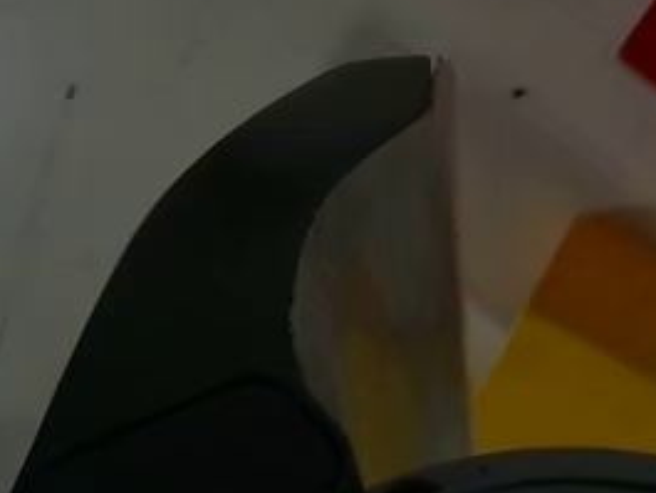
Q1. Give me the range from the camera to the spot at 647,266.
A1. The camera is 19.9 cm from the spot at 647,266.

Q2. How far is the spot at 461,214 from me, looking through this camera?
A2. Looks like 22.1 cm.

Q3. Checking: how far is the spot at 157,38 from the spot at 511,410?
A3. About 12.2 cm, straight-line.

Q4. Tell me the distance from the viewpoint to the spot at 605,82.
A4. 18.9 cm from the camera.

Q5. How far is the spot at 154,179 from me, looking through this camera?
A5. It's about 26.1 cm away.

